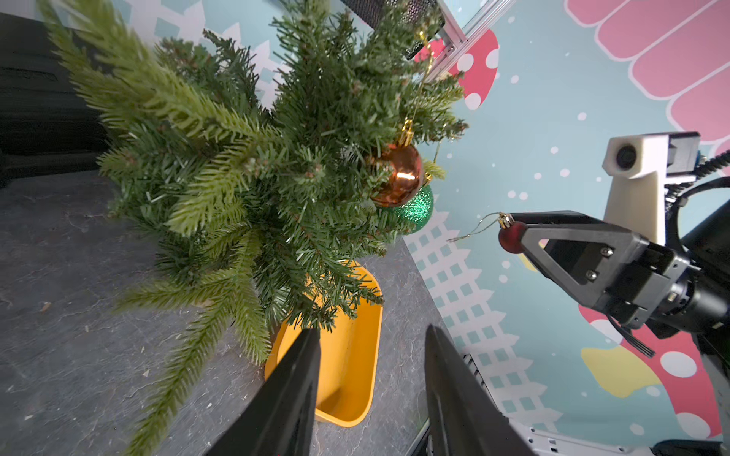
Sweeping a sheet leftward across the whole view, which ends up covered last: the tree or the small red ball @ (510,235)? the tree
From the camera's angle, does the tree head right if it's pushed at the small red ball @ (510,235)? yes
